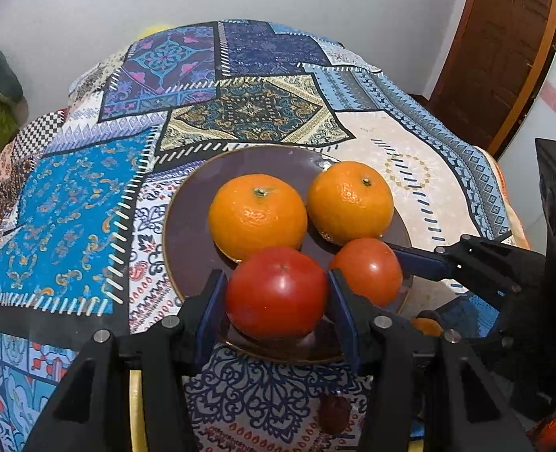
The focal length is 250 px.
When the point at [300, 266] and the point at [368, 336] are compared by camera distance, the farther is the point at [300, 266].
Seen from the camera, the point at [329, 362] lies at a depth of 12.5 centimetres.
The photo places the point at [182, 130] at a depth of 27.6 centimetres.
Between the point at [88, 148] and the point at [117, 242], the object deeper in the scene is the point at [88, 148].
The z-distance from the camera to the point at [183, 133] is 27.1 centimetres.
